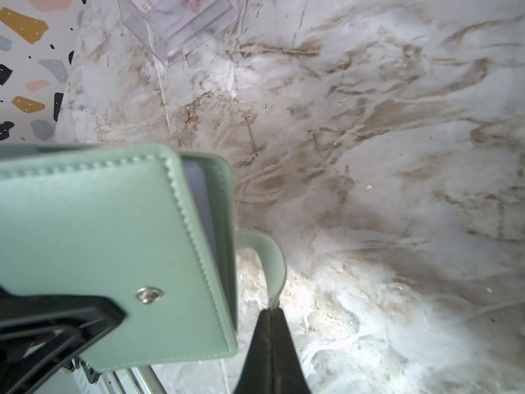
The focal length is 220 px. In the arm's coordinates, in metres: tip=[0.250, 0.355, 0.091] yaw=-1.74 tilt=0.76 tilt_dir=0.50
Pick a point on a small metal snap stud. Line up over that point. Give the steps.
Small metal snap stud: at (148, 295)
Going straight down, the gripper lands at: (319, 282)
Gap right in the picture ≈ -0.027 m
Gap up in the picture ≈ 0.016 m (as if seen from straight overhead; perspective puts the point's pixel below the landing spot)
Picture right, in the arm's axes = (cos(yaw), sin(yaw)) = (cos(-1.74), sin(-1.74)) = (-0.168, -0.986)
Picture up, in the arm's axes = (-sin(yaw), cos(yaw)) = (0.986, -0.168)
Move = gap right × picture right + gap up × picture up = -0.027 × (-0.168, -0.986) + 0.016 × (0.986, -0.168) = (0.020, 0.024) m
New position = tip + move = (0.250, 0.355) + (0.020, 0.024) = (0.270, 0.379) m
Distance to move = √(0.020² + 0.024²) = 0.031 m
Lined up to begin with (within 0.02 m)? 0.031 ≥ 0.02, so no
